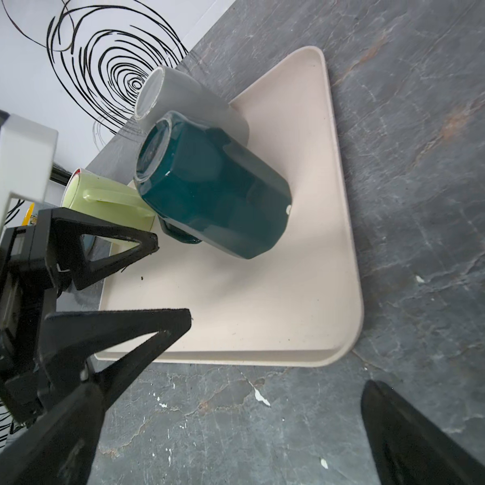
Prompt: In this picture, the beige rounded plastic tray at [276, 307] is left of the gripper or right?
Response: Right.

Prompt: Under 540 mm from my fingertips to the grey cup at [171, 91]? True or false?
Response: true

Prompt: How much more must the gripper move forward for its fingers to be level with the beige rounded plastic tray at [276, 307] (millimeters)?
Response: Something like 109 mm.

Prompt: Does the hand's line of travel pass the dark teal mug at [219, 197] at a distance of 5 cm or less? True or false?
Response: true

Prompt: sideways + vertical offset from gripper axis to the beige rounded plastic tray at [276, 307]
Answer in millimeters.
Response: It's 34 mm to the right and 52 mm down in the gripper's frame.

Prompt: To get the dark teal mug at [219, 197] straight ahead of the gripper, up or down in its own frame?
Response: In the end effector's frame, the vertical direction toward the dark teal mug at [219, 197] is up.

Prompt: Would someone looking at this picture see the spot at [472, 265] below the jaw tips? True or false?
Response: False.

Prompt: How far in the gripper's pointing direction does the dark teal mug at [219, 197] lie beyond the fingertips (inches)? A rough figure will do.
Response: 5 in in the pointing direction.

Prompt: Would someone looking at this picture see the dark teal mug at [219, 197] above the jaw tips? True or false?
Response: True.

